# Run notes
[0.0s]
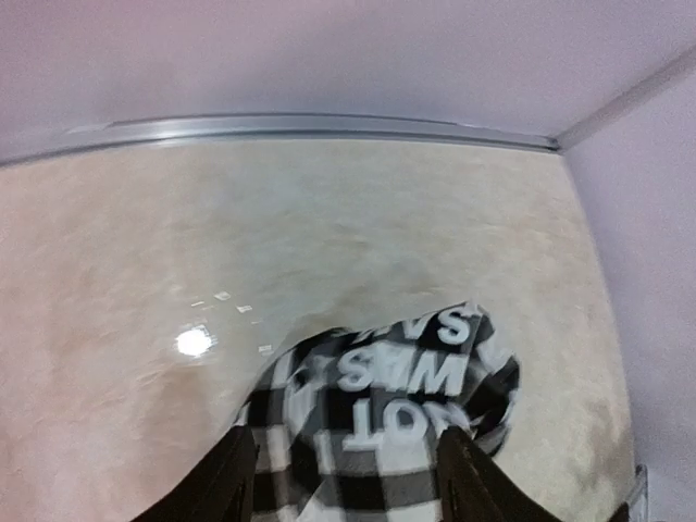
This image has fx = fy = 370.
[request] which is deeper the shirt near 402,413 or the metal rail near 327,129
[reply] the metal rail
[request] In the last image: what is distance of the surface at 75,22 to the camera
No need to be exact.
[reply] 0.18 meters
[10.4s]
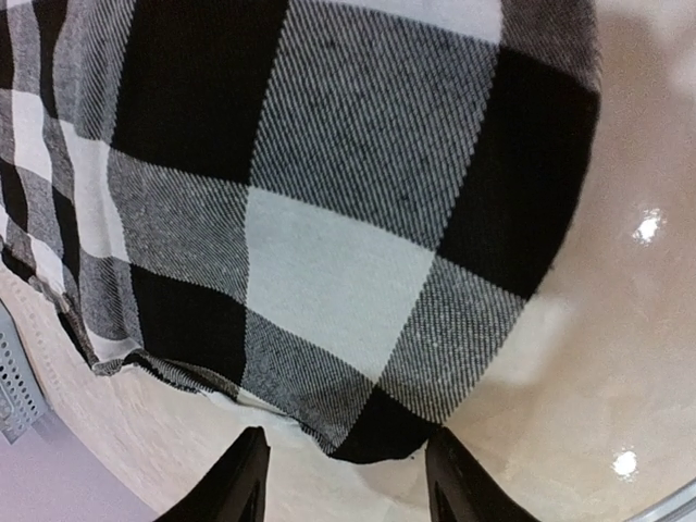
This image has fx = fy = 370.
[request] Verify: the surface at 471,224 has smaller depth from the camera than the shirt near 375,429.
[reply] yes
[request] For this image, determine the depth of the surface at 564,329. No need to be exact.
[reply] 0.07 meters
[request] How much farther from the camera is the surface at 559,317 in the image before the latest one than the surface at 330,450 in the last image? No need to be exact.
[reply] 0.38 meters
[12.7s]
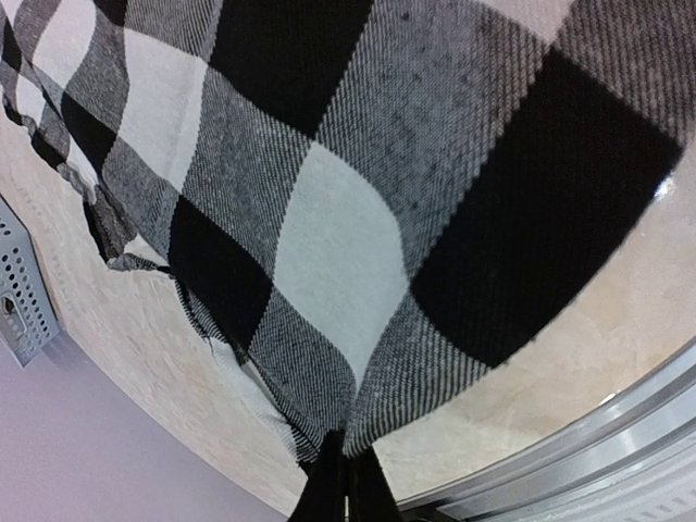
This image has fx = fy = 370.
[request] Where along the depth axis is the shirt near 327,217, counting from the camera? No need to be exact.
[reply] 0.10 meters
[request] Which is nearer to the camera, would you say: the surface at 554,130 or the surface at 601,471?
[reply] the surface at 554,130
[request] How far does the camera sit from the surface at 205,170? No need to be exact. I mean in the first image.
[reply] 0.33 meters
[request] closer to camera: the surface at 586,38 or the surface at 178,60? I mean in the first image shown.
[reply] the surface at 178,60
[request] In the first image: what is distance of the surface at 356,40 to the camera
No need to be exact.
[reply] 0.31 meters
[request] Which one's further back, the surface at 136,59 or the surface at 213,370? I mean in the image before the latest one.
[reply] the surface at 213,370
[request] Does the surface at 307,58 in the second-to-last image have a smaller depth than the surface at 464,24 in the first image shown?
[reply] yes
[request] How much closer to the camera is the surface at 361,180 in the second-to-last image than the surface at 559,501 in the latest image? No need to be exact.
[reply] 0.08 meters
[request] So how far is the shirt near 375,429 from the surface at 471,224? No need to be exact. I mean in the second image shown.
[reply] 0.06 meters
